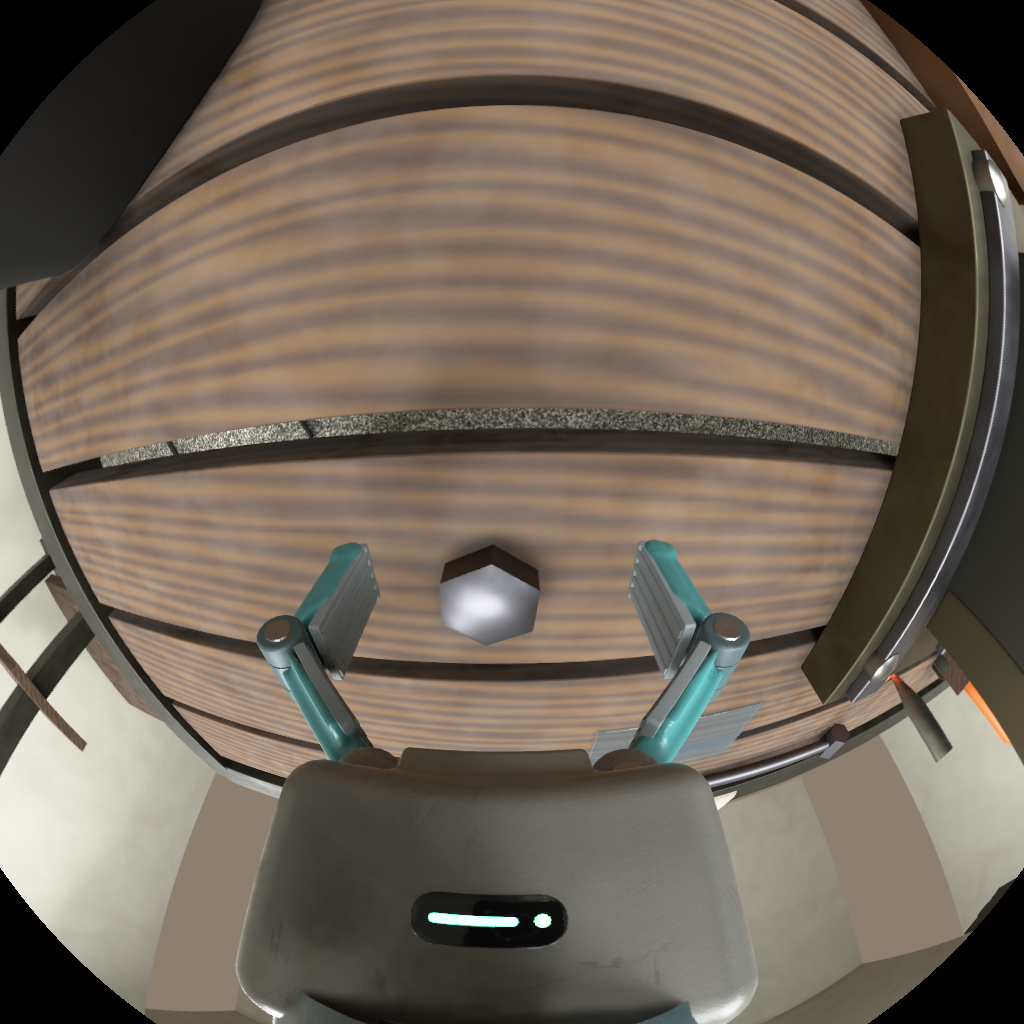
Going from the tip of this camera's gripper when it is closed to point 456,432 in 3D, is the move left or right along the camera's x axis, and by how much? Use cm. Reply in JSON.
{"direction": "left", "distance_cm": 2.4}

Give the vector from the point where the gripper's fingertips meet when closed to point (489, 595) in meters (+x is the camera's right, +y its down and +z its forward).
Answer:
(-0.006, 0.015, 0.024)

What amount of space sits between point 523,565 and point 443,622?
0.156 ft

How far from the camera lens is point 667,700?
0.231 ft

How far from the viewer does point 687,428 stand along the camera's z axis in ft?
3.281

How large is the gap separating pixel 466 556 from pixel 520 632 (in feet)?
0.145

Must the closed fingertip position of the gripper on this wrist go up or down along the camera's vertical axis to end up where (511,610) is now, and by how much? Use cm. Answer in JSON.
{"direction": "down", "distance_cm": 2.3}

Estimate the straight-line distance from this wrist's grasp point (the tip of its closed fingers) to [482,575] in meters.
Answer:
0.027

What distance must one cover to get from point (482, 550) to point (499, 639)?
44mm

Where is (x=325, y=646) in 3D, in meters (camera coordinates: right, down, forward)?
(-0.053, 0.038, 0.093)

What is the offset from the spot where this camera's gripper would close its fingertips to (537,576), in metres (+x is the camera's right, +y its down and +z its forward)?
(0.015, 0.009, 0.040)

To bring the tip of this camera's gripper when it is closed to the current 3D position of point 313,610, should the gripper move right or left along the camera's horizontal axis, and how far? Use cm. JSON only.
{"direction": "left", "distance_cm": 5.4}

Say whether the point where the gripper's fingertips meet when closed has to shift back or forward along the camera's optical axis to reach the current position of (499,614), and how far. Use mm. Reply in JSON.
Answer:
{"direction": "forward", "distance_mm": 30}

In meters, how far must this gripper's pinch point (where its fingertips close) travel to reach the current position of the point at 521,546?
0.040

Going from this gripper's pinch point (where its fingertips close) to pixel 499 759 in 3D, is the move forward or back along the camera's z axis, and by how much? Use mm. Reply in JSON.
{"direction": "back", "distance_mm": 82}

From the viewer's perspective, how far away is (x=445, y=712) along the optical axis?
0.789ft

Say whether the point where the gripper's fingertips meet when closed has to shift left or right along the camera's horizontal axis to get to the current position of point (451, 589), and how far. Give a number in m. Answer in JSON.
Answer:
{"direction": "left", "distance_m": 0.023}

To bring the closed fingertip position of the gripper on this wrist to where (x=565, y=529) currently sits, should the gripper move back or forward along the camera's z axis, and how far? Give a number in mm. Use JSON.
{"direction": "forward", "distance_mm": 35}

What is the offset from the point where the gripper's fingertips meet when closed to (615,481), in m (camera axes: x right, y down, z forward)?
(0.048, -0.034, 0.024)

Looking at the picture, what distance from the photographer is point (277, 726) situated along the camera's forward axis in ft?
0.897
